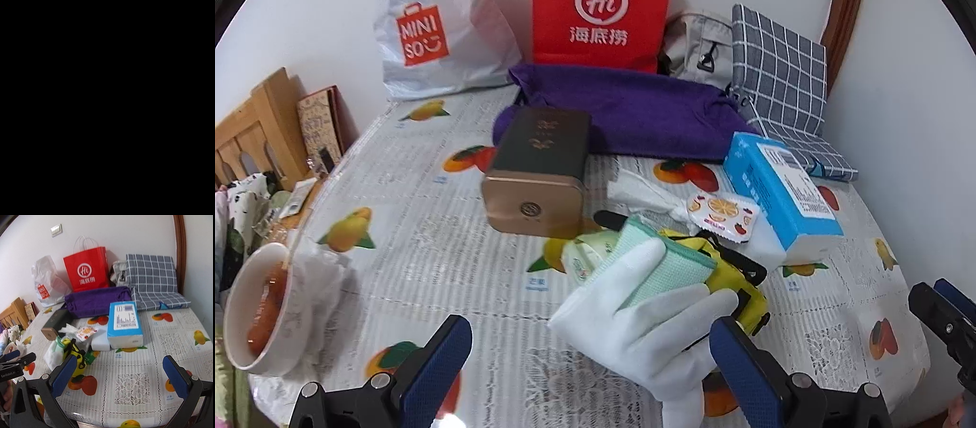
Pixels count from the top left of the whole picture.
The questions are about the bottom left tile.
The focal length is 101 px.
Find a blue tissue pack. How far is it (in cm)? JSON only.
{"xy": [124, 323], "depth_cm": 27.0}
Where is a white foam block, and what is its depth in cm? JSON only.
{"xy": [100, 342], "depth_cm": 26.4}
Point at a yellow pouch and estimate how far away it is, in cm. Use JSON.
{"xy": [79, 370], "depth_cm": 22.1}
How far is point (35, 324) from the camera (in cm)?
43.4
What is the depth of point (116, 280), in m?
0.540
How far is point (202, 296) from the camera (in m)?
0.402
